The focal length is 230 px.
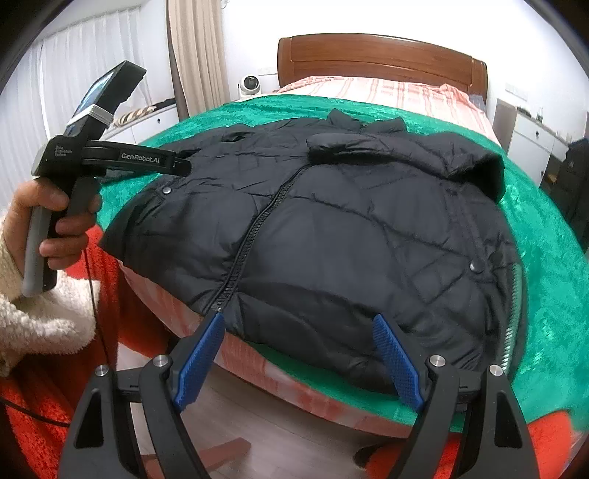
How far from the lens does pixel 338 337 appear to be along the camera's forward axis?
128 mm

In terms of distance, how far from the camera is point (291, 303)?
0.472 feet

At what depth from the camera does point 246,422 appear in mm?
508

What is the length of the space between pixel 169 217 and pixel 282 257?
0.481 ft

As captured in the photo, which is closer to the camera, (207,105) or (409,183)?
(409,183)

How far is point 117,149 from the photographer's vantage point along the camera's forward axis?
12.2 centimetres

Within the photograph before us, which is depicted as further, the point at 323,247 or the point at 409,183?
the point at 409,183

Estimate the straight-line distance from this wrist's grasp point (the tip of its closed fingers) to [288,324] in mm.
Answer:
19

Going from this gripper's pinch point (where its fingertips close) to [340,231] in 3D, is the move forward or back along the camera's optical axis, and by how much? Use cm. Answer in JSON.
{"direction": "forward", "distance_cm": 4.0}

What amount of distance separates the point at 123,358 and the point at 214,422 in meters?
0.446

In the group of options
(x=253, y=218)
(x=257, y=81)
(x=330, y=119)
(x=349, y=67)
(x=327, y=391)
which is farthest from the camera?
(x=257, y=81)

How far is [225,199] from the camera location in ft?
0.715

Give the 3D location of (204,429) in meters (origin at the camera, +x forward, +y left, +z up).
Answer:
(0.485, 0.284, -0.545)

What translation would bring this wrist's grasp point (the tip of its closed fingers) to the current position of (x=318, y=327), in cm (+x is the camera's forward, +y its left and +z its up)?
(0.5, -1.2, -1.1)

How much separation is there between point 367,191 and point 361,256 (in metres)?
0.082

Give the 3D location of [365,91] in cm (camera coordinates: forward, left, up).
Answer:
(113.3, -43.6, 102.6)

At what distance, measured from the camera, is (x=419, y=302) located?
4.97 inches

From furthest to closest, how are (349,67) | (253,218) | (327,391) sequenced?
1. (349,67)
2. (253,218)
3. (327,391)

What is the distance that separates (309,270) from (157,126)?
2171 mm

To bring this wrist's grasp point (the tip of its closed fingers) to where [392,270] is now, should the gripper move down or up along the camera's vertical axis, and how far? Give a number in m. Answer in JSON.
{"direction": "up", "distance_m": 0.024}

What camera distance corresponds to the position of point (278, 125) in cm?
46.7

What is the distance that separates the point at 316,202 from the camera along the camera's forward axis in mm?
195

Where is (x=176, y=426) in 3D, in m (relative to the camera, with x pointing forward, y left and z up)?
(0.040, 0.032, -0.047)

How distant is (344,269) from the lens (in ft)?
0.485

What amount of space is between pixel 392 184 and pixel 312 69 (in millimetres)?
1878

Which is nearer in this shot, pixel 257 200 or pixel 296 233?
pixel 296 233

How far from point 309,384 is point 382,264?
10.7 centimetres
